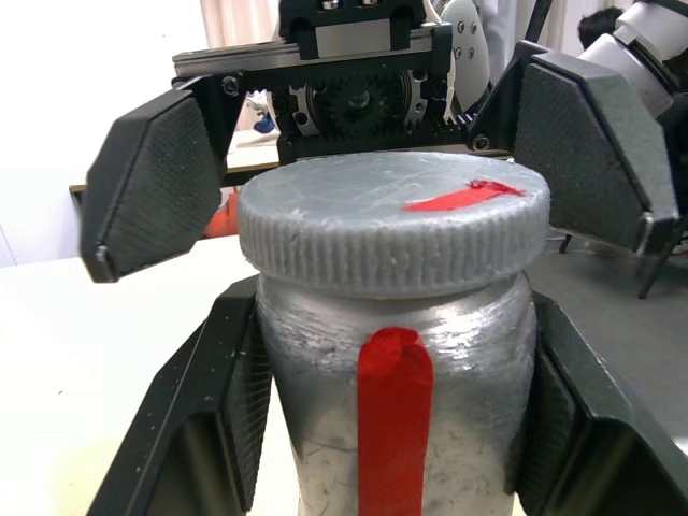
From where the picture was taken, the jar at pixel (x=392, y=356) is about 58 millimetres away.
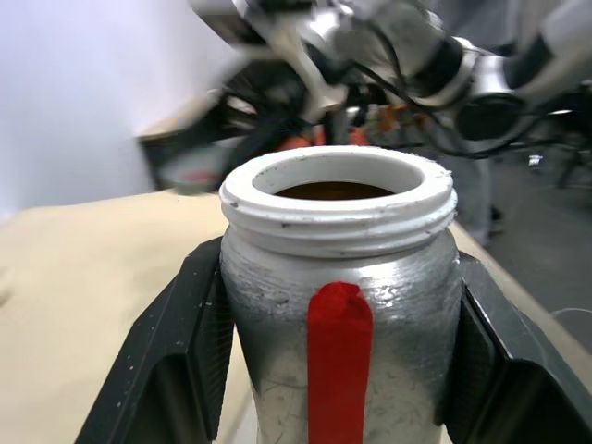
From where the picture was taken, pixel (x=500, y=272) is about 395 millimetres away.
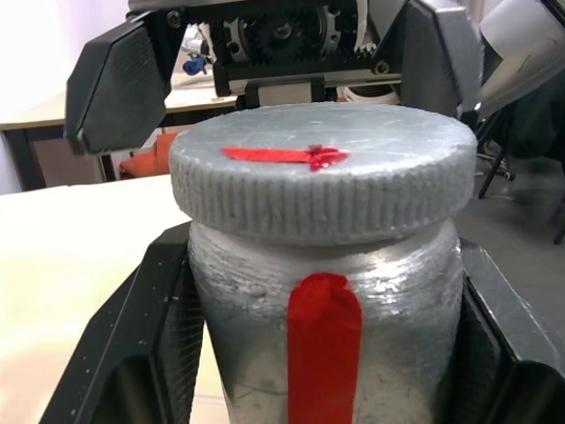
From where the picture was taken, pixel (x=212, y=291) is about 67 millimetres away.
